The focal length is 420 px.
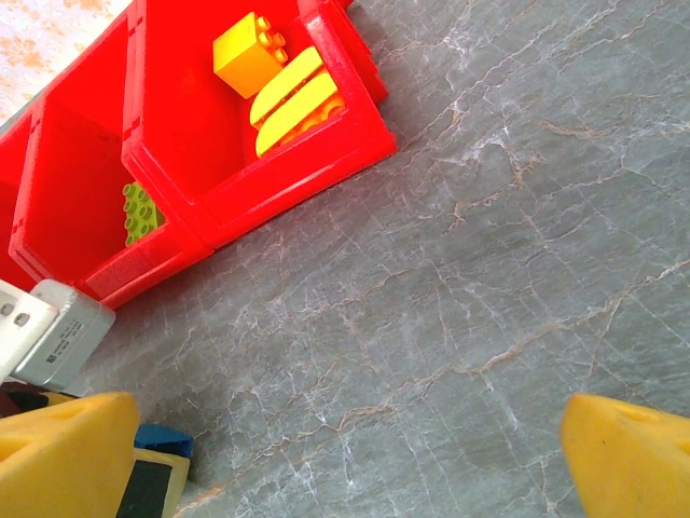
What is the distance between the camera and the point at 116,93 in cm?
32.7

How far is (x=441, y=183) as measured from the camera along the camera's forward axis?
208 mm

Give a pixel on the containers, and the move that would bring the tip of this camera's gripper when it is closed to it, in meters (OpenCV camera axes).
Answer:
(302, 161), offset (-0.023, -0.081, 0.113)

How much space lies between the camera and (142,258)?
25.4 cm

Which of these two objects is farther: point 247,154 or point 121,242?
point 121,242

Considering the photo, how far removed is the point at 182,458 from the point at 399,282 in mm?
153

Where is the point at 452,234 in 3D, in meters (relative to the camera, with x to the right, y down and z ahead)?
(0.048, -0.010, 0.198)

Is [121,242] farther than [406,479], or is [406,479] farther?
[121,242]

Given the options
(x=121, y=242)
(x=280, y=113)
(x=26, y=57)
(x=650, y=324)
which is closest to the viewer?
(x=650, y=324)

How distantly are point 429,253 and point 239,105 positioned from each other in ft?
0.64

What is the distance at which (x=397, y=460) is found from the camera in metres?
0.18

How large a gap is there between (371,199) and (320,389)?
102 mm

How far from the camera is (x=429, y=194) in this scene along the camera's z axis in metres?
0.21

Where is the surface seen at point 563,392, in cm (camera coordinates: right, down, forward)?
(8.0, 5.1, 15.6)

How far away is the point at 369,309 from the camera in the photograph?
0.689ft

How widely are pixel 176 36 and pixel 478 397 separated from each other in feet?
0.94

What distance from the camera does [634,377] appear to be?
14.6cm

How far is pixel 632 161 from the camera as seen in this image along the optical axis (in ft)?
0.54
